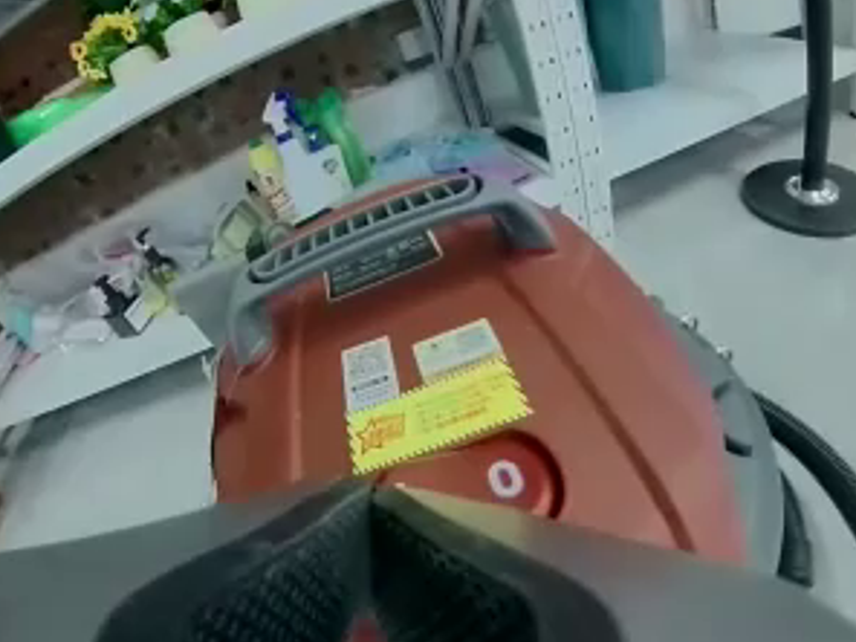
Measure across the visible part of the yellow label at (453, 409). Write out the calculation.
Actual size ≈ 6.2 cm
Endpoints: (350, 454), (518, 382)
Size in the image = √((518 - 350)² + (454 - 382)²) = 183 px
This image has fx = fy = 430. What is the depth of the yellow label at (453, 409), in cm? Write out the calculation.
Distance = focal length × actual size / size in the image = 430 × 6.2 / 183 = 14.6 cm
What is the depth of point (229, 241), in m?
0.94
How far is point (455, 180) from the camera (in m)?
0.18
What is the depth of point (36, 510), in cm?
80.3
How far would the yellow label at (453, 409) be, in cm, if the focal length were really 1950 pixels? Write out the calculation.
Distance = focal length × actual size / size in the image = 1950 × 6.2 / 183 = 66.1 cm
